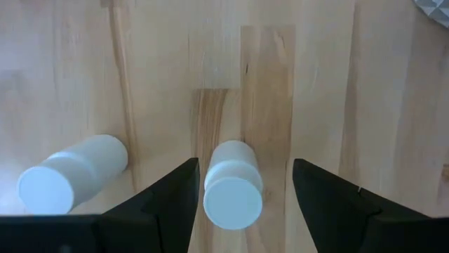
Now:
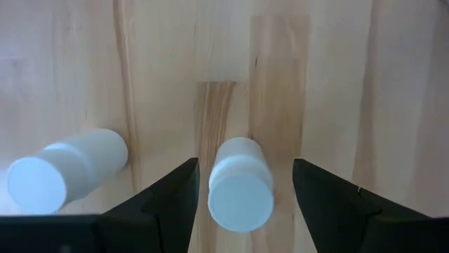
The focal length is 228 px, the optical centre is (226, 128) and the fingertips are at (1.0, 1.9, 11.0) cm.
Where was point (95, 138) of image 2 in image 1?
[97, 144]
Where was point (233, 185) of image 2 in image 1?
[227, 187]
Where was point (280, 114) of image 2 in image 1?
[270, 118]
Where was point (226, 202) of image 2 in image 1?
[220, 203]
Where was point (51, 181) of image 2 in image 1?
[59, 188]
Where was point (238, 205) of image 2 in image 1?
[230, 206]
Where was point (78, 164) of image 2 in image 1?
[83, 170]
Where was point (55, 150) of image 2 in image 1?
[61, 158]
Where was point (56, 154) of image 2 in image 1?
[63, 162]
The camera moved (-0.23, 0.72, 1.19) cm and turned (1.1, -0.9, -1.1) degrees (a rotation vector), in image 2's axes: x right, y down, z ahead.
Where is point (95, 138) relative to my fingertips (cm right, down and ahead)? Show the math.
Same point in image 1: (97, 144)
Lens distortion: small
Without the rotation = (97, 144) rotated by (-1.1, 0.9, 1.1) degrees = (101, 146)
Disparity in y = 146 − 138 = 8 px, too small to triangulate
Depth ≈ 16.5 cm
Right of the camera = (x − centre x) × depth ÷ focal length = (95 − 226) × 16.5 ÷ 228 = -9.5 cm
Down from the camera = (y − centre y) × depth ÷ focal length = (138 − 128) × 16.5 ÷ 228 = 0.7 cm
From the fingertips = (right, down, depth) − fingertips = (-9.5, 0.7, 16.5) − (1.0, 1.9, 11.0) = (-10.5, -1.2, 5.5) cm
If I closed now, would that point be between the fingertips? no
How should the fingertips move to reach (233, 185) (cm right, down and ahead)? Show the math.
Same point in image 1: (227, 187)
Lens distortion: small
Without the rotation = (227, 187) rotated by (-1.1, 0.9, 1.1) degrees = (229, 192)
Disparity in y = 192 − 185 = 7 px, too small to triangulate
Depth ≈ 12.2 cm
Right of the camera = (x − centre x) × depth ÷ focal length = (233 − 226) × 12.2 ÷ 228 = 0.4 cm
Down from the camera = (y − centre y) × depth ÷ focal length = (185 − 128) × 12.2 ÷ 228 = 3.0 cm
From the fingertips = (right, down, depth) − fingertips = (0.4, 3.0, 12.2) − (1.0, 1.9, 11.0) = (-0.6, 1.1, 1.2) cm
If I closed now, would that point be between the fingertips? maybe
